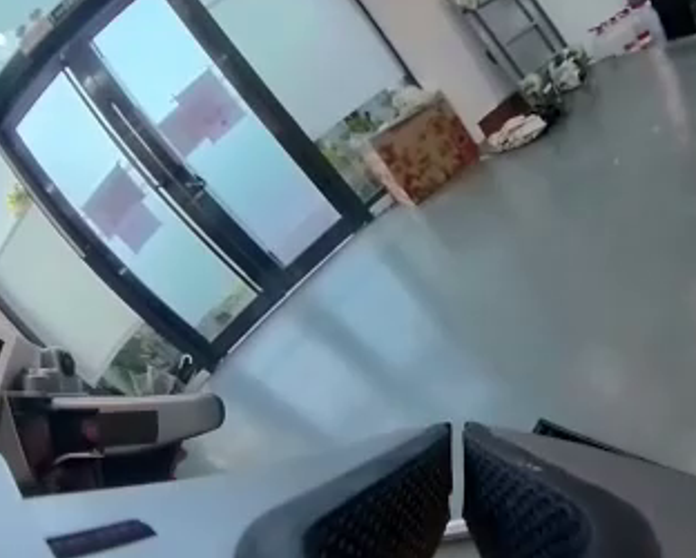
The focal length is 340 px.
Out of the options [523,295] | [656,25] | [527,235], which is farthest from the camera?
[656,25]

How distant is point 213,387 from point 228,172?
1.452 meters

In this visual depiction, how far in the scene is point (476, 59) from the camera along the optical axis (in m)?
2.033

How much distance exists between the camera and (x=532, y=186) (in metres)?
1.210

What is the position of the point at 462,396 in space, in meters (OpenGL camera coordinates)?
(0.258, -0.283, -0.746)

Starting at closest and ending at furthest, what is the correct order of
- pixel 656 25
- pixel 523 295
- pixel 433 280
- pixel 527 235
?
pixel 523 295
pixel 527 235
pixel 433 280
pixel 656 25

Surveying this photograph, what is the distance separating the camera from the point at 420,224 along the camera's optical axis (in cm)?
179.4

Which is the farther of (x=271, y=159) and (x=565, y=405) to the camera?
(x=271, y=159)

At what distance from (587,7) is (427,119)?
203.3 cm

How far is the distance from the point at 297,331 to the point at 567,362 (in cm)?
151.4

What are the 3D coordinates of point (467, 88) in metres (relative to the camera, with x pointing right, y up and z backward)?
(0.787, 1.390, -2.108)

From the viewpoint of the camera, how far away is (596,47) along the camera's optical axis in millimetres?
1928

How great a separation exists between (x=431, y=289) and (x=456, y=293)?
0.145 meters

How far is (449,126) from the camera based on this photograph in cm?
198.2

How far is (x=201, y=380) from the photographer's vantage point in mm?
2624

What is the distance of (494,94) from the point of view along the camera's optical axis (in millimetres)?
2116

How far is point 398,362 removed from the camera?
41.02 inches

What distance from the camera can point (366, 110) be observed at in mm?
2361

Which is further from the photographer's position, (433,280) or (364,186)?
(364,186)

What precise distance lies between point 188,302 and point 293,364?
1313 mm

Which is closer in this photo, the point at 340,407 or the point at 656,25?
the point at 340,407

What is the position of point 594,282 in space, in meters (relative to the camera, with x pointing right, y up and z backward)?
(0.576, -0.015, -0.655)

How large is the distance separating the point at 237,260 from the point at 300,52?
4.984ft
